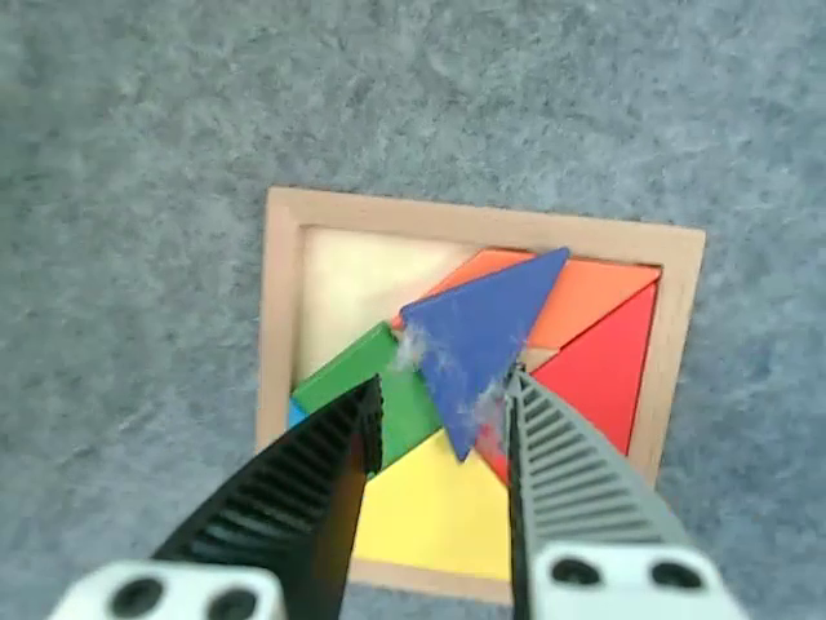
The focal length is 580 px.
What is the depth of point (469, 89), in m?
0.161
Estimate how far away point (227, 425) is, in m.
0.190
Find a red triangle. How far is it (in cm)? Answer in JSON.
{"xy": [603, 375], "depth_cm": 16.5}
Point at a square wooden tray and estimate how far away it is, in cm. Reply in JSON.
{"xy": [279, 323], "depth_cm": 17.3}
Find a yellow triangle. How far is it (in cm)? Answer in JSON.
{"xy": [431, 512], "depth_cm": 18.0}
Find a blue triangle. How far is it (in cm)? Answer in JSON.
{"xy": [483, 323], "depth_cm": 16.1}
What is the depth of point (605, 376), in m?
0.165
